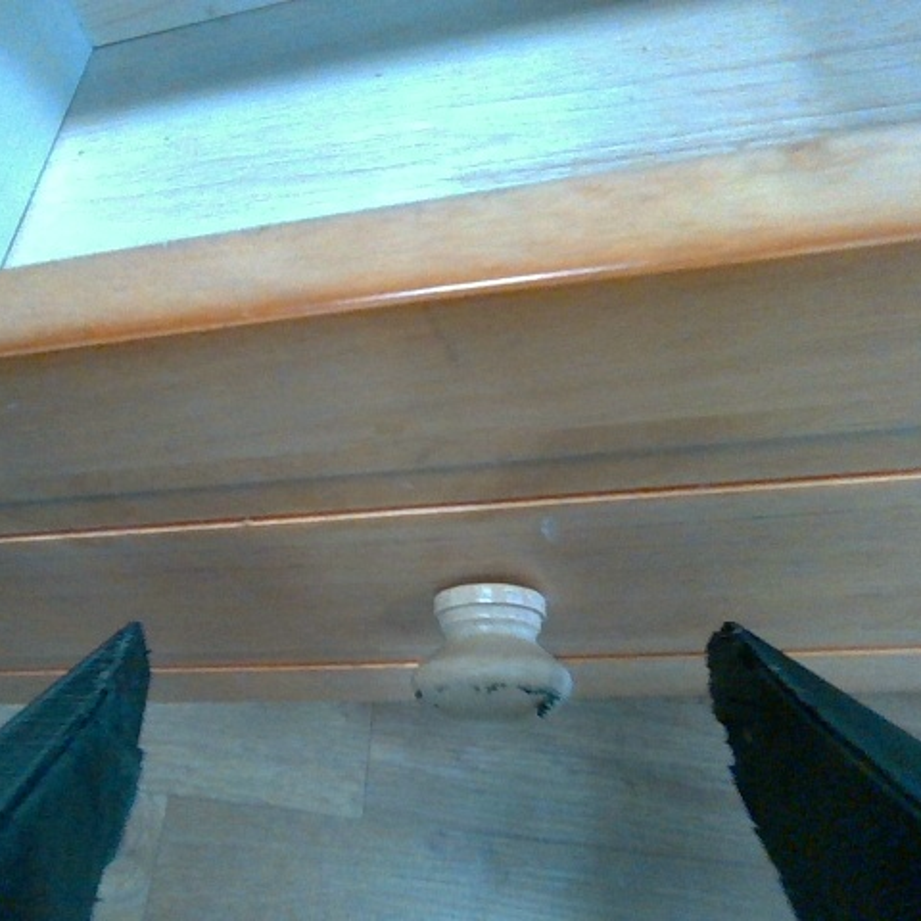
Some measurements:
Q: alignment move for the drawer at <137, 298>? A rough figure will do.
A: Left: 3 cm, up: 5 cm
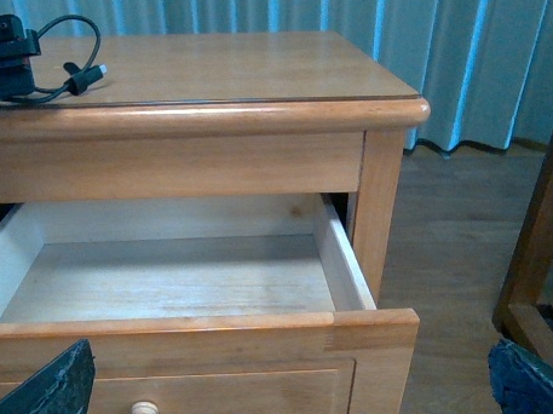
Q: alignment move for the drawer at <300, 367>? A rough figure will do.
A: Right: 3 cm, down: 17 cm
